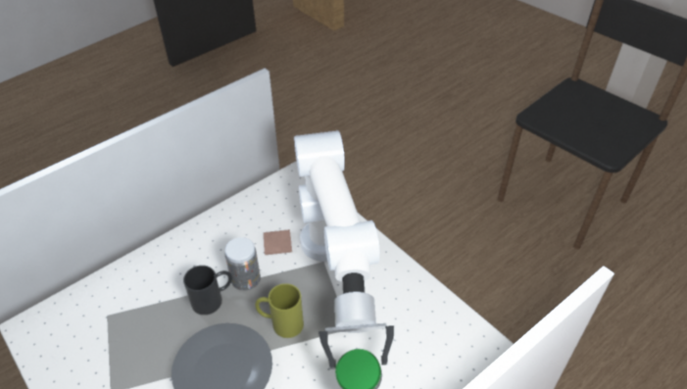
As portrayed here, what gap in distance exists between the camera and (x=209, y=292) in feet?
4.471

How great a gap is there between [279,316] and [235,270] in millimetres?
172

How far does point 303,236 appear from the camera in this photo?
5.055 ft

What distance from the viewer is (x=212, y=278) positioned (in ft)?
4.670

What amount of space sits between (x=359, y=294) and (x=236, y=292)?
1.402 ft

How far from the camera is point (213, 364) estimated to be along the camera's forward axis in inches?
51.86

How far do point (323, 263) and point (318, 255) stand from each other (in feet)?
0.099

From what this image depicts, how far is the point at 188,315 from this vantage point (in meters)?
1.414

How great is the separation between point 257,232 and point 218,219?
0.122 metres

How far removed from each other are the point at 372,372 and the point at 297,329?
1.027 feet

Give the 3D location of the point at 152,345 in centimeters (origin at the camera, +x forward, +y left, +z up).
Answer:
(135.6, 43.9, -34.7)

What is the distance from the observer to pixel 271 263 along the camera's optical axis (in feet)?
5.004

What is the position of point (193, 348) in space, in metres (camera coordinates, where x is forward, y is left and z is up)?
(1.338, 0.339, -0.348)

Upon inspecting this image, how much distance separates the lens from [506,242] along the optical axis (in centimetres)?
254.8

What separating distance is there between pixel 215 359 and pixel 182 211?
57.1 centimetres

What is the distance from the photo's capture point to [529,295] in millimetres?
2359

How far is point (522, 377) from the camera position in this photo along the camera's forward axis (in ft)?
3.407

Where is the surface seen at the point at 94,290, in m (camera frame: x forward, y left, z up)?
(1.465, 0.620, -0.240)
